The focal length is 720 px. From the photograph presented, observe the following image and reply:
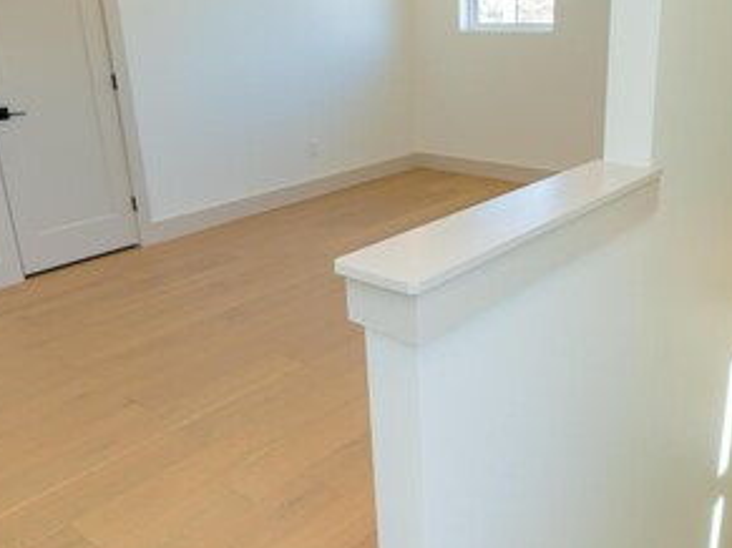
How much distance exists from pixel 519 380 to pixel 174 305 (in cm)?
279

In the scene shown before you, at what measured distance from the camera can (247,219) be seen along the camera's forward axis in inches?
207

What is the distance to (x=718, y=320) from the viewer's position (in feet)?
7.69

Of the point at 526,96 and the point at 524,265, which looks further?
the point at 526,96

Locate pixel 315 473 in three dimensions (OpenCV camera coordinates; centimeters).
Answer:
(-15, 66, 249)

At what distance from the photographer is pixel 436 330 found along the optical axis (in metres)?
1.16

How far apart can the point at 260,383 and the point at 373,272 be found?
2055 mm

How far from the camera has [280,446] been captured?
8.69 feet

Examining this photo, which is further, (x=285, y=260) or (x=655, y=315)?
(x=285, y=260)

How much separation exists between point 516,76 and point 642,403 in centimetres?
410

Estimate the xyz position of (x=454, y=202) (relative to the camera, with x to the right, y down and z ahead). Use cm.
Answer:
(68, -55, 536)

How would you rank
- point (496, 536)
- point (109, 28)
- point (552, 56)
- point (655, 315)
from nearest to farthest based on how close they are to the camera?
point (496, 536), point (655, 315), point (109, 28), point (552, 56)

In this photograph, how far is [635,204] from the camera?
1.64m

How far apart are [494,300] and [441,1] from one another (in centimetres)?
510

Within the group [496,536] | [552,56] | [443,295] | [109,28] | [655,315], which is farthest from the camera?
[552,56]

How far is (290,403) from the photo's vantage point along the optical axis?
9.57 feet

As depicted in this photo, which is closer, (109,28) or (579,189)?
(579,189)

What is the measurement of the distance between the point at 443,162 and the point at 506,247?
516 centimetres

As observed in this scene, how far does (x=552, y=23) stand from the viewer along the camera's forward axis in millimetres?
5280

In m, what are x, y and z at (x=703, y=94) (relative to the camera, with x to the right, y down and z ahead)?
(0.91, -0.48, 1.82)

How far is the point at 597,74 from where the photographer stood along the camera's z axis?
16.9 feet

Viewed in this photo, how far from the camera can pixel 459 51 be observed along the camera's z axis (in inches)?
230

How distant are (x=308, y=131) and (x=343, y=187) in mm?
581
